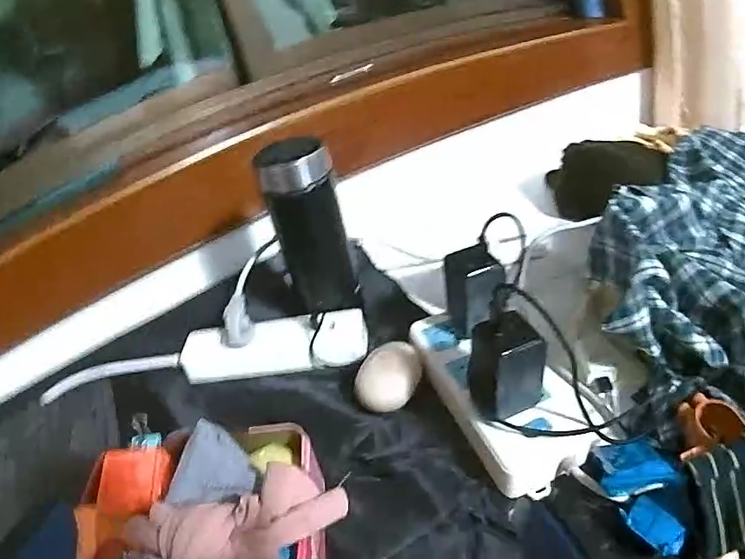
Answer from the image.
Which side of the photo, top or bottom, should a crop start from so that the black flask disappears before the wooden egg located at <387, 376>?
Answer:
top
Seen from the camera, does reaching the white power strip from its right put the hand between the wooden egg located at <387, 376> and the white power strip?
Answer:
yes
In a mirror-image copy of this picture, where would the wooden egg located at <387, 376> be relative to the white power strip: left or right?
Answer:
left
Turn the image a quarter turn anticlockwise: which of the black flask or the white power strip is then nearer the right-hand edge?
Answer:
the white power strip
